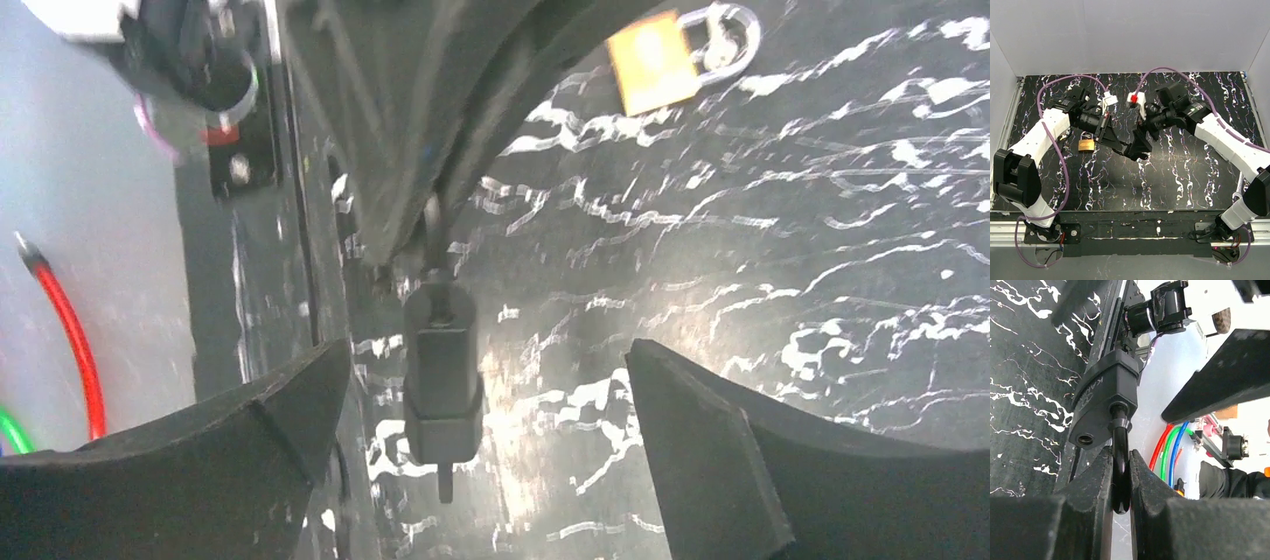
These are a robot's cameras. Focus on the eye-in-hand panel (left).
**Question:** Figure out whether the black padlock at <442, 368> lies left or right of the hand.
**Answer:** left

